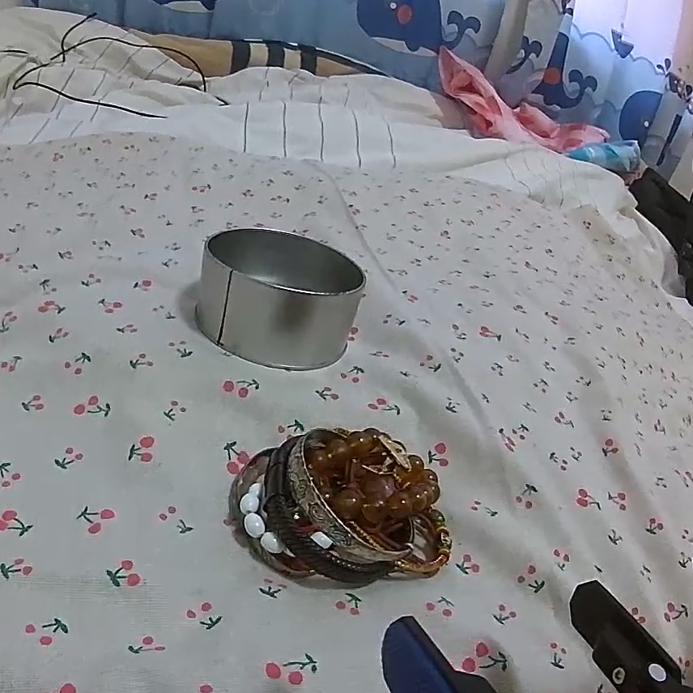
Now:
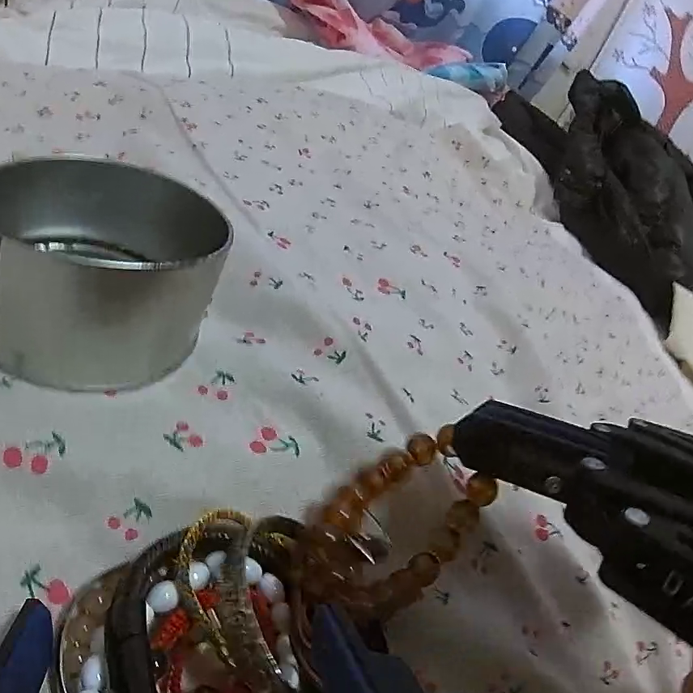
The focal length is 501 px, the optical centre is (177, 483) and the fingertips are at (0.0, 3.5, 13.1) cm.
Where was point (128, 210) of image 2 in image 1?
[304, 264]
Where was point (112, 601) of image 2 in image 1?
[274, 458]
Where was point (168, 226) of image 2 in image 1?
[327, 275]
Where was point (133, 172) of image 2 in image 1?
[311, 243]
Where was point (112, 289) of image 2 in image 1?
[295, 311]
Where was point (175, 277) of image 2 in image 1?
[325, 303]
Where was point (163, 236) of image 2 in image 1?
[323, 281]
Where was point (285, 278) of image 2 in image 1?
[407, 319]
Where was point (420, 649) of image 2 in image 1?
[471, 538]
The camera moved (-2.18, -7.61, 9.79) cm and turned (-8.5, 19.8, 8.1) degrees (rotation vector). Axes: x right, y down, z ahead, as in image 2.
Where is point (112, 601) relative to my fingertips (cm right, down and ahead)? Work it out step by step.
Match in image 1: (274, 458)
Lens distortion: small
Without the rotation = (274, 458) rotated by (8.5, -19.8, -8.1) degrees = (90, 381)
Parallax in y = 381 - 601 = -220 px
Pixels from centre = 381 - 483 = -102 px
Depth = (focal length * move down - pixels from centre * move ahead) / parallax = (501 * (-7.61) - (-102) * 9.79) / (-220) = (-3812.61 - (-998.58)) / (-220) = -2814.03 / (-220) = 12.8 cm
Right of the camera = (x - centre x) * depth / focal length = (112 - 177) * 12.8 / 501 = -1.7 cm
Down from the camera = (y - centre y) * depth / focal length = (601 - 483) * 12.8 / 501 = 3.0 cm
Offset = (right, down, depth) - fingertips = (-1.7, 3.0, 12.8) - (0.0, 3.5, 13.1) = (-1.7, -0.5, -0.3) cm
Is that point where the fingertips would close? yes
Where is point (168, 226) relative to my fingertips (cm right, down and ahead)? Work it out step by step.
Match in image 1: (327, 275)
Lens distortion: too large to triangulate
Estimated depth ~ 18.9 cm
Right of the camera ~ -0.4 cm
Down from the camera ~ -10.7 cm
Offset = (right, down, depth) - fingertips = (-0.4, -10.7, 18.9) - (0.0, 3.5, 13.1) = (-0.4, -14.2, 5.8) cm
Is that point where the fingertips would close? no
